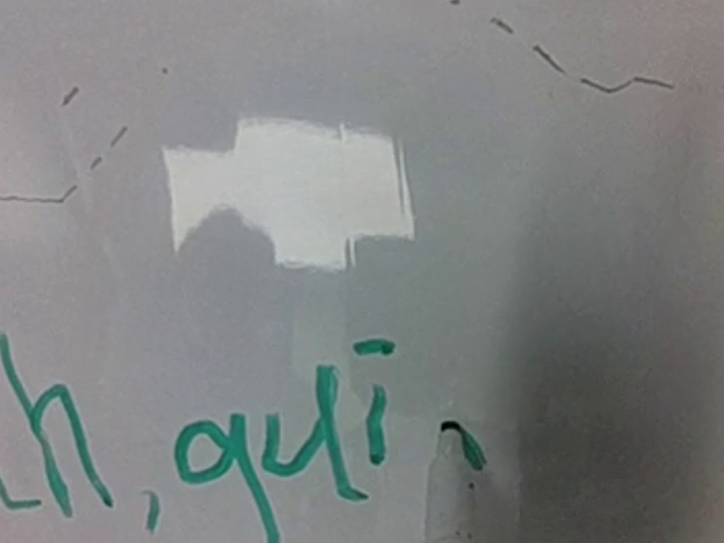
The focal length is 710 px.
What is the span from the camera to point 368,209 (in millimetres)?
127

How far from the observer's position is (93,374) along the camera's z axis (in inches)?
5.74

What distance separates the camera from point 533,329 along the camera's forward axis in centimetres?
12.8

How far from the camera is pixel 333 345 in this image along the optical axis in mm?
135

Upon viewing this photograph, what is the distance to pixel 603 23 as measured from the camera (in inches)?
4.42

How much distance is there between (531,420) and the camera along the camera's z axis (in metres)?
0.133

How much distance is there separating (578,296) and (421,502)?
0.054 m

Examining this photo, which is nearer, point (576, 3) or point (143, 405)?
point (576, 3)

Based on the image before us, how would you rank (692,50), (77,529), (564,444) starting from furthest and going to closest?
(77,529)
(564,444)
(692,50)

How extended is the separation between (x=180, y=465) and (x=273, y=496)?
0.021 m

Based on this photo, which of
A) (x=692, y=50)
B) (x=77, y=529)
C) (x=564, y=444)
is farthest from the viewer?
(x=77, y=529)

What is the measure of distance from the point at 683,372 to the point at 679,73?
0.057 meters

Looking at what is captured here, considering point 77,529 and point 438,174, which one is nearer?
point 438,174

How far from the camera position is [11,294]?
14.4 centimetres

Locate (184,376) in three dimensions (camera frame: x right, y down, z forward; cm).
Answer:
(-3.7, 2.1, 14.2)

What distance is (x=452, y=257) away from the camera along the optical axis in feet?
0.418

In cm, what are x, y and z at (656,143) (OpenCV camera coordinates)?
(5.1, -2.3, 11.6)

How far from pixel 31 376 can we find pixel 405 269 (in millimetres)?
88

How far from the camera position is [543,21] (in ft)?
0.374

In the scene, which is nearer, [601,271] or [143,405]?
[601,271]

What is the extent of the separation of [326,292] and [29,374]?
7.3 cm

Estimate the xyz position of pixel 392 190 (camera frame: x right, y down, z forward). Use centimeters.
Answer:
(0.5, -1.4, 12.6)

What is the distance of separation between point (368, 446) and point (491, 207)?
0.177 feet
